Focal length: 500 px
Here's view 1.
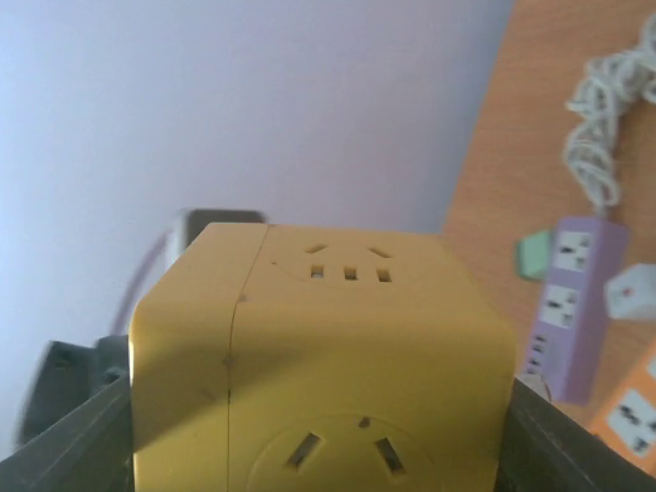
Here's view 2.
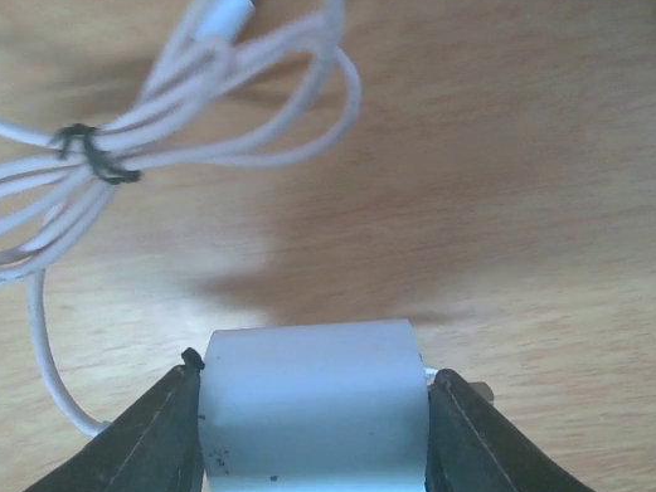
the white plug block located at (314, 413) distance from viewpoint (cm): 9
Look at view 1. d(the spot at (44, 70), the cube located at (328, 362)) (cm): 64
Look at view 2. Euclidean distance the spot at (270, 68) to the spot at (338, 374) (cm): 7
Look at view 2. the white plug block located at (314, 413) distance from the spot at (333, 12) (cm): 8
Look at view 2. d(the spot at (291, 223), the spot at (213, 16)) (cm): 5
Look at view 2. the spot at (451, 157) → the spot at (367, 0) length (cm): 4
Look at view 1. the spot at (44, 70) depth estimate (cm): 57
